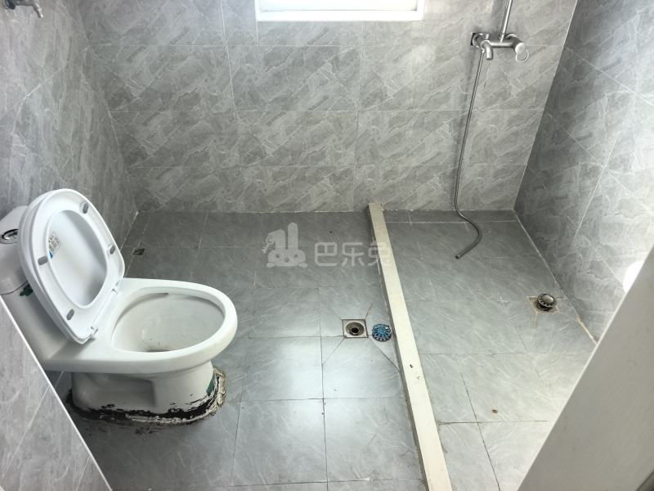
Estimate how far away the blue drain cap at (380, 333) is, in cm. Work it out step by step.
Endpoints: (371, 333), (391, 332)
Real size ≈ 8.4 cm
Apparent size = √((391 - 371)² + (333 - 332)²) = 20 px
Focal length ≈ 450 px
Distance from the camera = focal length × real size / apparent size = 450 × 8.4 / 20 = 189.0 cm
